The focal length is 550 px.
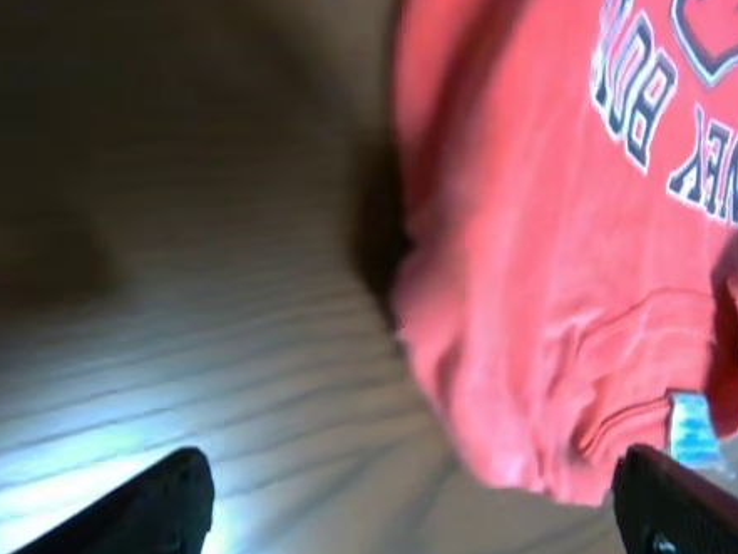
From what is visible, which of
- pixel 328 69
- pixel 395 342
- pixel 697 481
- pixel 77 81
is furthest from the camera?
pixel 395 342

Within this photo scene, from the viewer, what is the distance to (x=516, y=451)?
18.7cm

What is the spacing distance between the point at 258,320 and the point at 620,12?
0.177m

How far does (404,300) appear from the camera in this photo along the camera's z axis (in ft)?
0.515

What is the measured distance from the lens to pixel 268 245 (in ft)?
0.481

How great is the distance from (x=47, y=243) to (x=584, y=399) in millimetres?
198

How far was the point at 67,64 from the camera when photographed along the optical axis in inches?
4.71

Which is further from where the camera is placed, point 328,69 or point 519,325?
point 519,325

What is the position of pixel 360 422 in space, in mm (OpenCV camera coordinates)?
(-2, 45, 168)

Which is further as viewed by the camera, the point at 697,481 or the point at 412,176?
the point at 412,176

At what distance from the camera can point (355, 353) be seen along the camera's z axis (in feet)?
0.539

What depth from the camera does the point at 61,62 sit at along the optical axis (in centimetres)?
11.9

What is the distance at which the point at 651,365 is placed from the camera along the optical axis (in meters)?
0.243

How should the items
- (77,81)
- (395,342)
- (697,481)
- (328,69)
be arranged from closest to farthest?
(697,481) → (77,81) → (328,69) → (395,342)

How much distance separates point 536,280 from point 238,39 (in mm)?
114

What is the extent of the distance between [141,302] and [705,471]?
30.8 centimetres

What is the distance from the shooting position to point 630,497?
8.7cm

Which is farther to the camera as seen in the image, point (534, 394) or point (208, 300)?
point (534, 394)

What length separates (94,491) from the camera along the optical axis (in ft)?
0.434

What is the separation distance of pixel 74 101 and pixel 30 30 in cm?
1.5

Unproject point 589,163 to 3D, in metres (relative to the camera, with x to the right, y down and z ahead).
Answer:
(0.086, -0.044, 0.204)

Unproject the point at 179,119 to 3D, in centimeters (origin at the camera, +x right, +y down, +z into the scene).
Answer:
(-4.4, -3.7, 13.2)

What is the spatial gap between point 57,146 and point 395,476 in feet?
0.433
